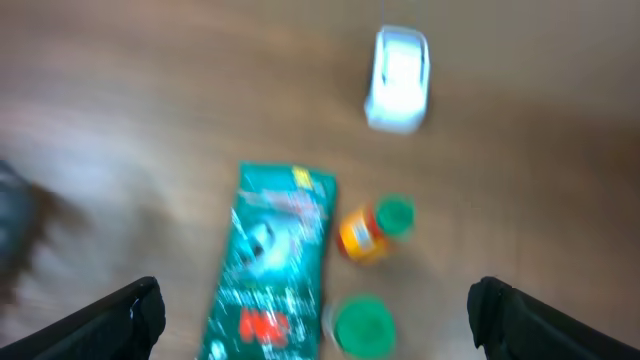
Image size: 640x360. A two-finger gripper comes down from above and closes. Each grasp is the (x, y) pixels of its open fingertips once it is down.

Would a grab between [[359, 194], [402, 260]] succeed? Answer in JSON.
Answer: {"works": true}

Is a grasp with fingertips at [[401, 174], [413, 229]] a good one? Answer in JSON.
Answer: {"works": false, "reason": "slips"}

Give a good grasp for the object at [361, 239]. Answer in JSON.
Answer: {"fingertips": [[387, 260], [389, 189]]}

